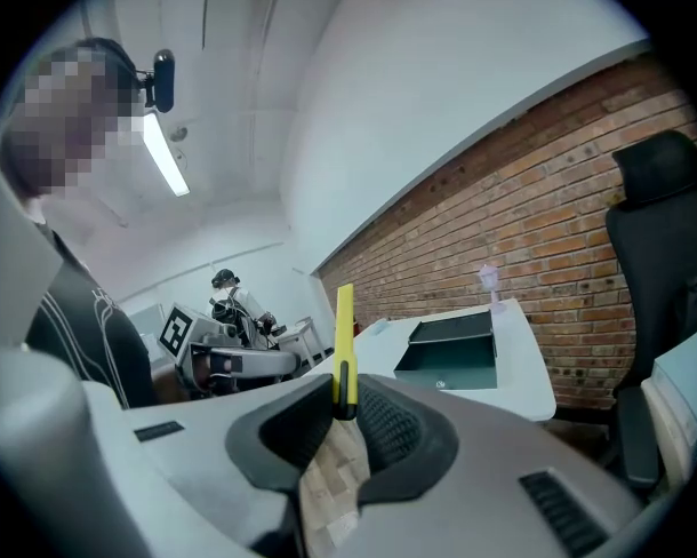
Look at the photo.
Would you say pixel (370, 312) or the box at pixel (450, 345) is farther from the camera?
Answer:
pixel (370, 312)
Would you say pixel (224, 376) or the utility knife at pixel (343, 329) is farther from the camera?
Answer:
pixel (224, 376)
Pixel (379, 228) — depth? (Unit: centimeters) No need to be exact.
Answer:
127 cm
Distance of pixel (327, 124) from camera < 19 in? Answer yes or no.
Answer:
no
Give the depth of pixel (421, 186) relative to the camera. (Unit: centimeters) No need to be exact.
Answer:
87 cm
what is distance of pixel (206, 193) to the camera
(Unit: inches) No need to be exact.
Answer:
79 in
